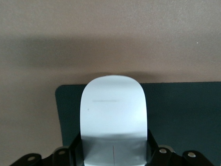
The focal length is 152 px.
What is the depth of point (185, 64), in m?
0.164
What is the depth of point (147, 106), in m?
0.177
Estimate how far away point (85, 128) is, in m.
0.141
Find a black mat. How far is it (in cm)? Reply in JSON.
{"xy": [187, 116], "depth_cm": 18.4}
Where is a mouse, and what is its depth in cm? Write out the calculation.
Position in the image: (113, 116)
Edge pixels: (80, 123), (147, 123)
Size in the image = 147 − 80 = 67 px
Real size ≈ 6.2 cm
Depth = focal length × real size ÷ size in the image = 152 × 6.2 ÷ 67 = 14.1 cm
